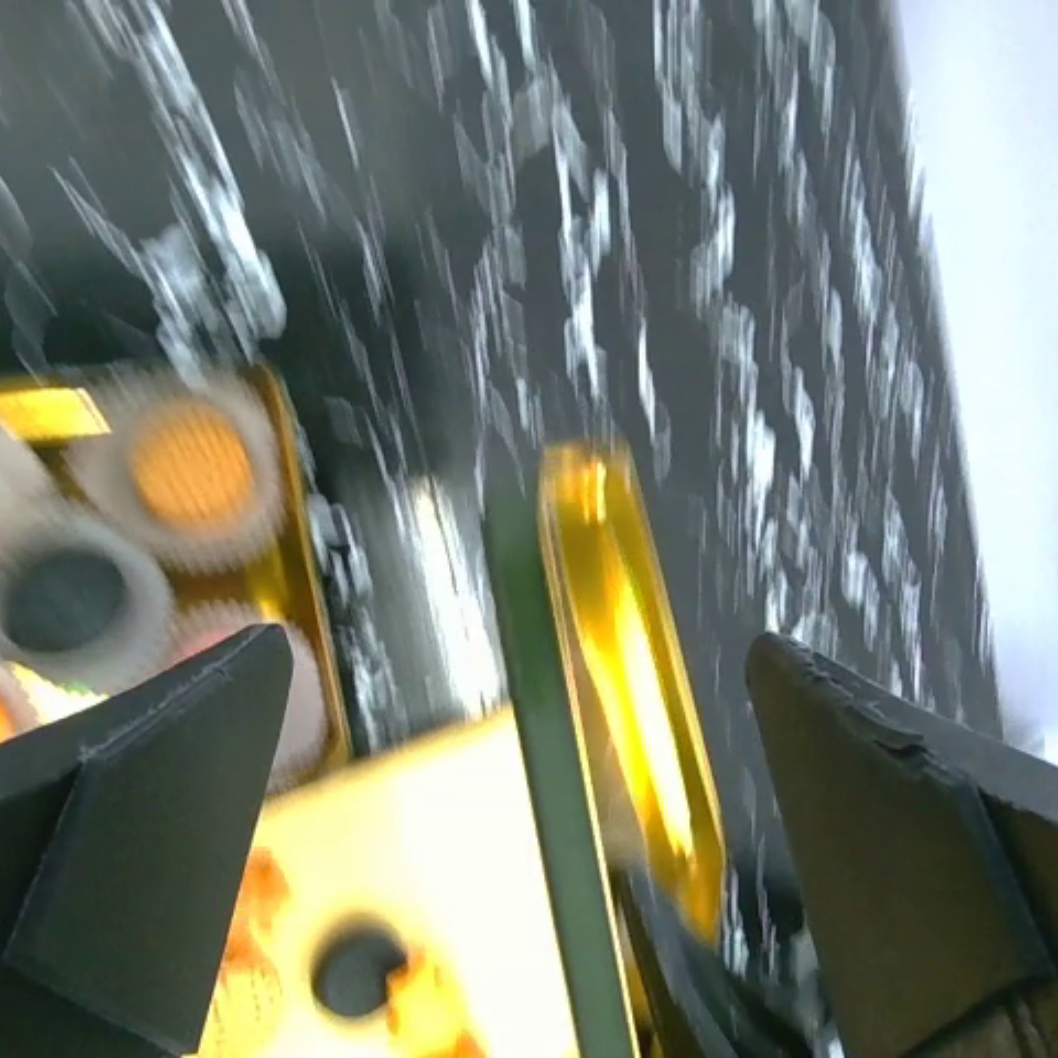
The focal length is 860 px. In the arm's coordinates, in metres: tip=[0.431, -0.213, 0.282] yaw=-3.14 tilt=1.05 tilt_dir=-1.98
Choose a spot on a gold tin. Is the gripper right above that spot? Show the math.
Gold tin: pixel (49, 413)
Spot straight below the gripper: (174, 606)
Offset right in the image ≈ -0.046 m
Offset up in the image ≈ 0.076 m
Image right, in the arm's axes = (cos(yaw), sin(yaw)) = (cos(-3.14), sin(-3.14)) = (-1.000, -0.002)
Image up, in the arm's axes = (-sin(yaw), cos(yaw)) = (0.002, -1.000)
Move = offset right × image right + offset up × image up = -0.046 × (-1.000, -0.002) + 0.076 × (0.002, -1.000) = (0.046, -0.076) m
Target = tip + move = (0.431, -0.213) + (0.046, -0.076) = (0.477, -0.289) m
Length of the move = √(0.046² + (-0.076)²) = 0.089 m
Lined up (within 0.02 m)? 0.089 ≥ 0.02, so no
